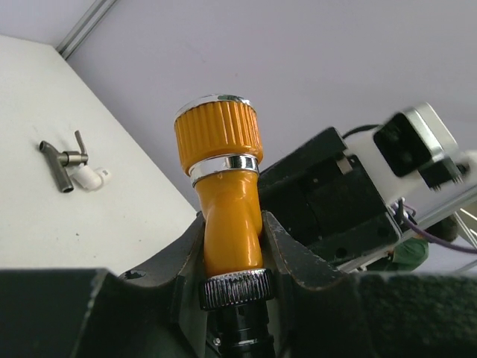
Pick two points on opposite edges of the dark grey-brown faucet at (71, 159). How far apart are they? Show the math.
Real span ≈ 7.2 cm
Edges: (50, 168), (87, 154)
Apparent span = √((87 − 50)² + (168 − 154)²) = 40 px
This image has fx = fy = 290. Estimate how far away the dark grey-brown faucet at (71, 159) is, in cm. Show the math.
Depth = focal length × real span / apparent span = 290 × 7.2 / 40 = 52.2 cm
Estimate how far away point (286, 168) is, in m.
0.226
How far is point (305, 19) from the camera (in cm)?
72.3
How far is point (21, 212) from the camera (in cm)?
42.8
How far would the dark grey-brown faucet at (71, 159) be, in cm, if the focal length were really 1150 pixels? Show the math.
Depth = focal length × real span / apparent span = 1150 × 7.2 / 40 = 207.0 cm
